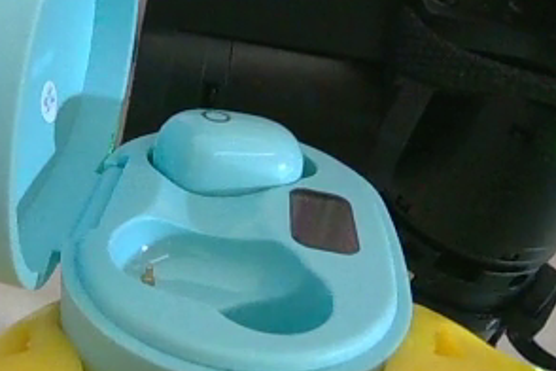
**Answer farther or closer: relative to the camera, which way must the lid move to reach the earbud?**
Farther

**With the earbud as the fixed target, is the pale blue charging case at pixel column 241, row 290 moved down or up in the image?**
Up

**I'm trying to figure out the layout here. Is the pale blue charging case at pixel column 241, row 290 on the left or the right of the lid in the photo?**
Right

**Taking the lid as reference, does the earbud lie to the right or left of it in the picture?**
Right

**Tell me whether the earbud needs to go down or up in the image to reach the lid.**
Up

